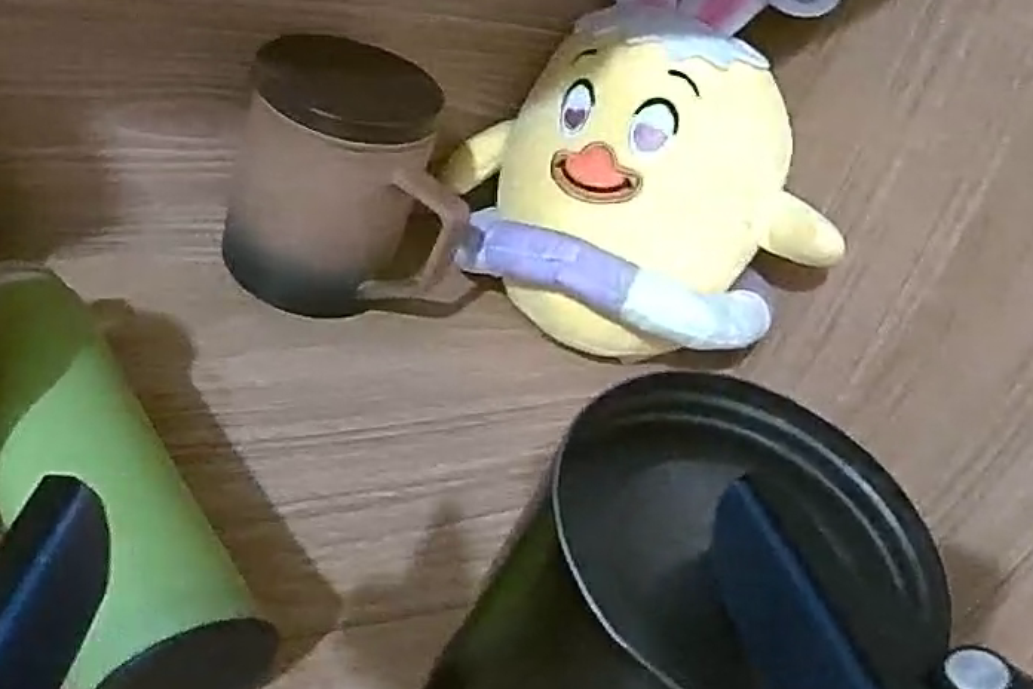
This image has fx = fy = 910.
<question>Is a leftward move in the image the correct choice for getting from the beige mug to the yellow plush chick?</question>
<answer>no</answer>
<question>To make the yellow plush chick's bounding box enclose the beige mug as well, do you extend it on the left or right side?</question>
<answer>left</answer>
